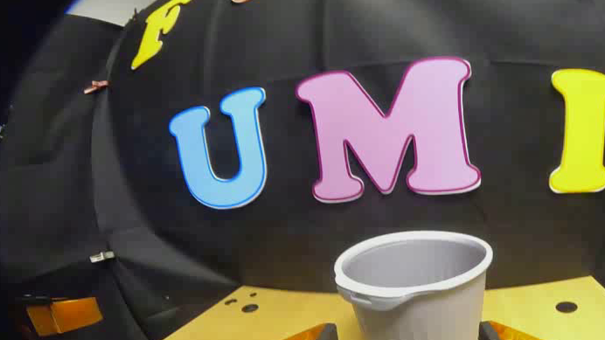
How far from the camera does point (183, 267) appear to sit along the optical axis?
2.851ft

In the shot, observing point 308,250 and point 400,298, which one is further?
point 308,250

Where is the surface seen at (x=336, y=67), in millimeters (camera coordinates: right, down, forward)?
(56, -250, 569)

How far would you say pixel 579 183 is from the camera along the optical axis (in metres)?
0.367

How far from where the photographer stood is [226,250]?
79.9 centimetres

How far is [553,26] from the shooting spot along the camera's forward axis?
34.3 centimetres

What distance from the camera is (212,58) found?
70.8cm

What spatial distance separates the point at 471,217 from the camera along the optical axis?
19.43 inches

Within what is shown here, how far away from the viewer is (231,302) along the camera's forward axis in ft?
2.579

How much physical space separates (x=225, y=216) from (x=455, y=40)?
0.743 metres

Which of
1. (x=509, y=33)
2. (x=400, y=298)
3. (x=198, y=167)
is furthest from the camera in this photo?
(x=198, y=167)

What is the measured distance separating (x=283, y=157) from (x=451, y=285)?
494mm

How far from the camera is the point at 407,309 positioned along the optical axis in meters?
0.256

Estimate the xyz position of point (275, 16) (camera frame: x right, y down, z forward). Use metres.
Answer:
(-0.108, -0.441, 0.620)

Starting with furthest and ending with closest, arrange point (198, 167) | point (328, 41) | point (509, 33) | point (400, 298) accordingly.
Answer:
point (198, 167)
point (328, 41)
point (509, 33)
point (400, 298)

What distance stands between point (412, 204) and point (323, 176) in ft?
0.682

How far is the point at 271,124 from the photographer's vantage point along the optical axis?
65.6 cm

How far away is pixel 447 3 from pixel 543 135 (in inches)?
15.32

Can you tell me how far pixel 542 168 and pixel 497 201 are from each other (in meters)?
0.129

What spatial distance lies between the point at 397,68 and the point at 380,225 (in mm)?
386

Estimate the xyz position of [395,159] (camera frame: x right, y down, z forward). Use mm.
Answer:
(187, -26, 546)

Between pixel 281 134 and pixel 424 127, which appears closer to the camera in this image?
pixel 424 127

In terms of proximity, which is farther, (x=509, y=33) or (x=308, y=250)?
(x=308, y=250)
